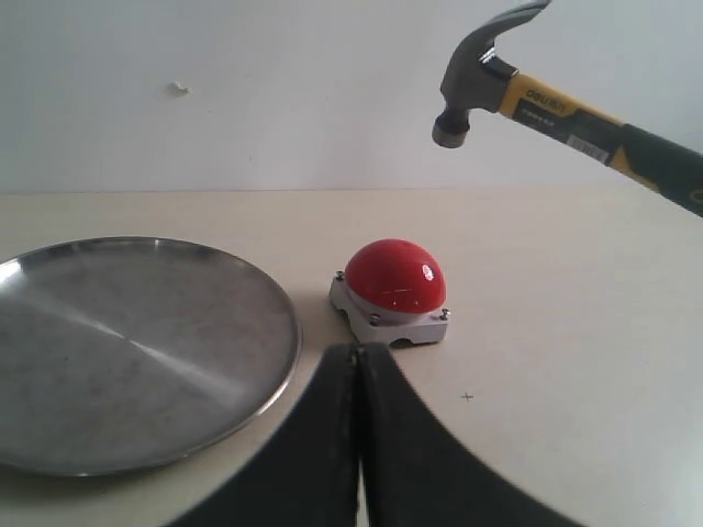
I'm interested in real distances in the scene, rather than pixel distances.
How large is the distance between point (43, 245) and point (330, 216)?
312mm

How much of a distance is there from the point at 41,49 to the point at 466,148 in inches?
21.52

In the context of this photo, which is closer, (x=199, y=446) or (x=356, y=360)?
(x=356, y=360)

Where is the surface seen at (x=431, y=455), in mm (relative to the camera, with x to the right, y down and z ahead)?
(11, 29, 74)

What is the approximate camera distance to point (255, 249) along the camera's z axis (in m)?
0.572

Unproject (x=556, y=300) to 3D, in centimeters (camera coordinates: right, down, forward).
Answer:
(22.5, 6.6, 59.1)

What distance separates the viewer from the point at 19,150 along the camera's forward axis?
56.4cm

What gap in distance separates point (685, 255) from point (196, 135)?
67.8cm

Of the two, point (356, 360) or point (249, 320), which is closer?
point (356, 360)

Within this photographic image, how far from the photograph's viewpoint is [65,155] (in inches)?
23.05

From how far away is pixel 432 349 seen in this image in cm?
47.6

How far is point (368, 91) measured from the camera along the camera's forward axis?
68.5 cm

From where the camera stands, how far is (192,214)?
614 mm

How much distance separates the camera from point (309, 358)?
437 millimetres

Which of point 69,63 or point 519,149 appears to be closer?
point 69,63

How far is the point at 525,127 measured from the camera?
82.3cm

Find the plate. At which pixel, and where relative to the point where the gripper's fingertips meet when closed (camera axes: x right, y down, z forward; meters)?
[132, 350], offset (-0.163, 0.051, 0.286)

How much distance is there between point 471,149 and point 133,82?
47.3 centimetres

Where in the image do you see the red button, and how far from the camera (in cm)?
(394,275), 45.1 cm
